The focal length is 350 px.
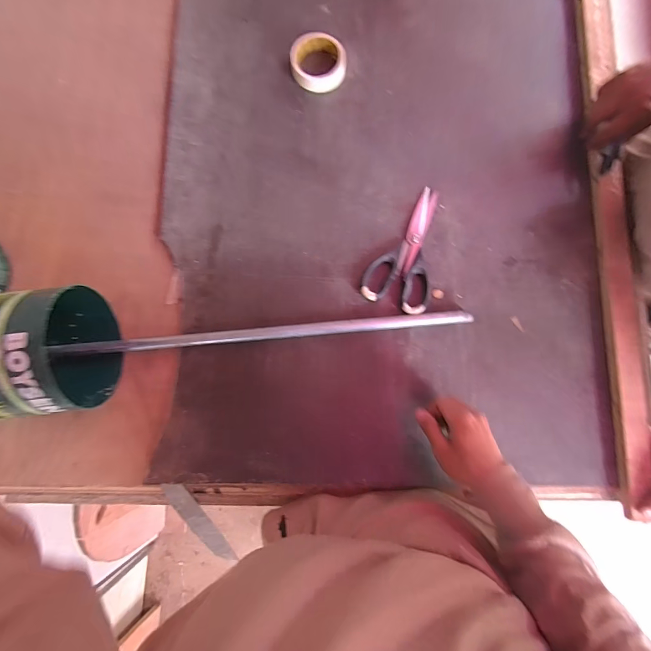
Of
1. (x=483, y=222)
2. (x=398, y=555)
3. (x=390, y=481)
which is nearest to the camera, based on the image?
(x=398, y=555)

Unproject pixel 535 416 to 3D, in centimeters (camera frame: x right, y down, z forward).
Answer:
(32.7, 14.2, 54.0)

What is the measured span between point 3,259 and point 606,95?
0.994m

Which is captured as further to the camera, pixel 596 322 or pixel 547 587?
pixel 596 322

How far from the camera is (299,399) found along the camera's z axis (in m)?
0.542

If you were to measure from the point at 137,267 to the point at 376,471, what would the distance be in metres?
0.498

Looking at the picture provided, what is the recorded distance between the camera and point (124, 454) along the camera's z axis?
1.750ft

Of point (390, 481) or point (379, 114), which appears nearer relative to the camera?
point (390, 481)

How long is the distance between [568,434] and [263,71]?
0.791 metres

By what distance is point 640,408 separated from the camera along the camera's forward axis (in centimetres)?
51.7

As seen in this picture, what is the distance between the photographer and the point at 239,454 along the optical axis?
0.517 metres

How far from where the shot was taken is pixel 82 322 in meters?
0.535

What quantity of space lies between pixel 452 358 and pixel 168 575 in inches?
53.91

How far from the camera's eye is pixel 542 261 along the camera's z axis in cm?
57.1

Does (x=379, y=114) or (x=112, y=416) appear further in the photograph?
(x=379, y=114)

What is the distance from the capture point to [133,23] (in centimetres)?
62.8

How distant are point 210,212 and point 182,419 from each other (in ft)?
1.099

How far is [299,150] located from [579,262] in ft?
1.657

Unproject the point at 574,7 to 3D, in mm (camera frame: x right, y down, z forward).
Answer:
(457, -583, 639)

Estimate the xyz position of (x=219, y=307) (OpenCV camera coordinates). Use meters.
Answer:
(-0.170, -0.030, 0.560)

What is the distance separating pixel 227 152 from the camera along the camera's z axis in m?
0.603

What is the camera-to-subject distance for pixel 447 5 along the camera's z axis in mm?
635

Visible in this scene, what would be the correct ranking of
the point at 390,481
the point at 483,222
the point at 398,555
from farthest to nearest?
the point at 483,222
the point at 390,481
the point at 398,555
